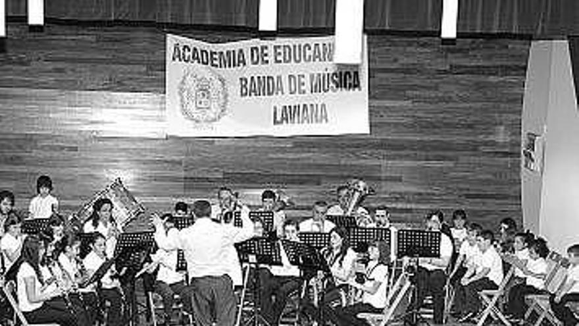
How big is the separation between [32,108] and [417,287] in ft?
18.9

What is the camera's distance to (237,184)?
1477cm

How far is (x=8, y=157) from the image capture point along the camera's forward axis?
14.5 meters

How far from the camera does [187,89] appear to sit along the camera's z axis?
14086 mm

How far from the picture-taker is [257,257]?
10758 millimetres

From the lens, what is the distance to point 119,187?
43.8ft

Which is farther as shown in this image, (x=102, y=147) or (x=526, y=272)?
(x=102, y=147)

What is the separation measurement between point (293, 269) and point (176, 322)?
4.46 ft

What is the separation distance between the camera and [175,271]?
11430 mm

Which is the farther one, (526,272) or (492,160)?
(492,160)

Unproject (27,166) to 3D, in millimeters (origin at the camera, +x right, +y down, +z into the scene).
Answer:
(-3377, 51, 14516)

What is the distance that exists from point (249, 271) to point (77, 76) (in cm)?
447

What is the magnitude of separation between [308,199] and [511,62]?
10.7ft

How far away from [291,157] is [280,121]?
792 millimetres

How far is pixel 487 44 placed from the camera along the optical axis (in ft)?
49.3

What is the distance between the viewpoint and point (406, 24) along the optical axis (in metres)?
12.0

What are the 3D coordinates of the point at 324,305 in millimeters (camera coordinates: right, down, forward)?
(336, 1355, 10719)

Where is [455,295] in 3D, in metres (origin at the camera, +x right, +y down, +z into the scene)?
(1.79, 1.43, 12.14)

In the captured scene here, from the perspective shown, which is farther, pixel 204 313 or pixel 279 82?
pixel 279 82

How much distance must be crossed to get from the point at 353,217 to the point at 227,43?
3496 mm

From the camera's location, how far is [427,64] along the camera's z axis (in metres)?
14.9
